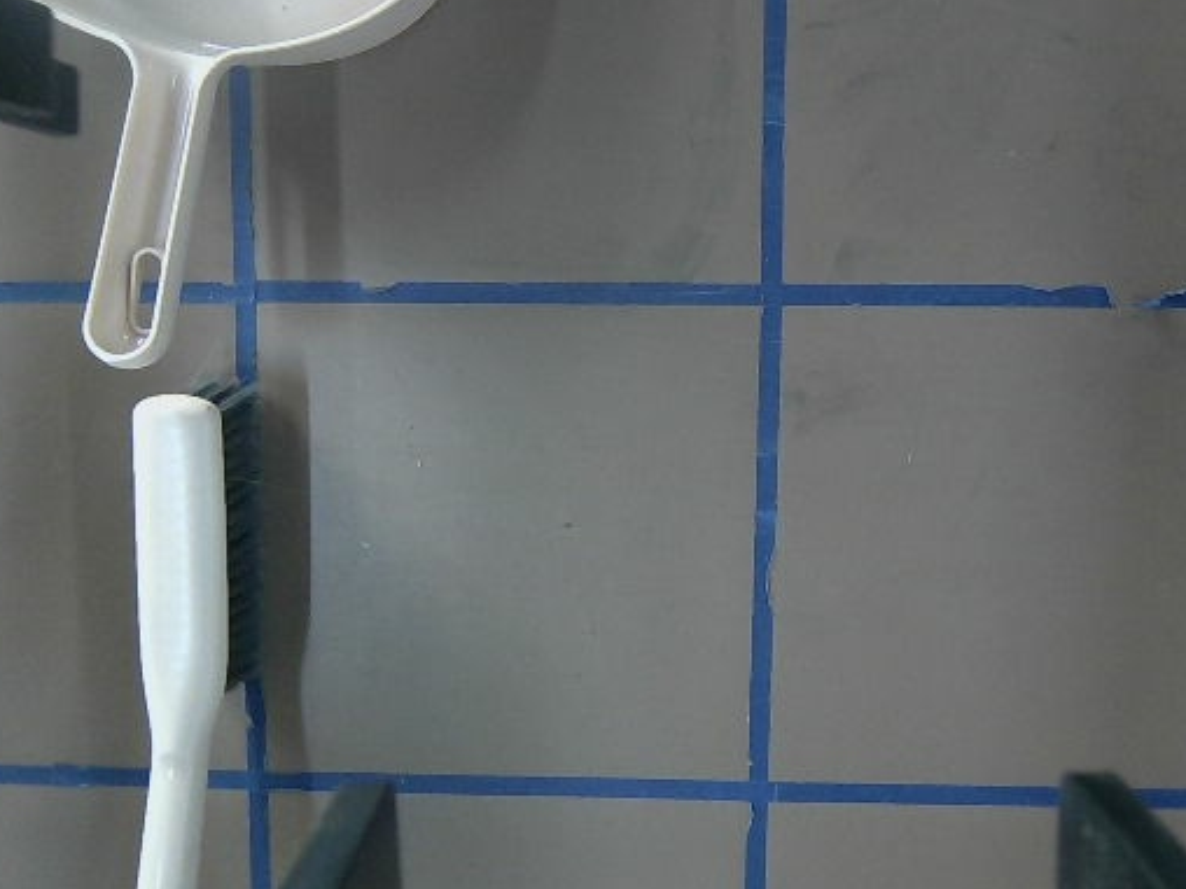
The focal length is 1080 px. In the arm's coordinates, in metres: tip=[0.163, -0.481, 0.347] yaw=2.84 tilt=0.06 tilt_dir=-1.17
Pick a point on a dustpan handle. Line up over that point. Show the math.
Dustpan handle: pixel (148, 229)
Going straight down, the gripper lands at: (700, 499)
Error right in the picture ≈ -0.229 m
Error up in the picture ≈ 0.124 m
Picture right, in the arm's axes = (cos(yaw), sin(yaw)) = (cos(2.84), sin(2.84)) = (-0.955, 0.297)
Picture up, in the arm's axes = (-sin(yaw), cos(yaw)) = (-0.297, -0.955)
Move = error right × picture right + error up × picture up = -0.229 × (-0.955, 0.297) + 0.124 × (-0.297, -0.955) = (0.182, -0.186) m
New position = tip + move = (0.163, -0.481) + (0.182, -0.186) = (0.345, -0.667) m
Distance to move = √(0.182² + (-0.186)²) = 0.260 m
Lined up before the move (within 0.02 m)? 0.260 ≥ 0.02, so no
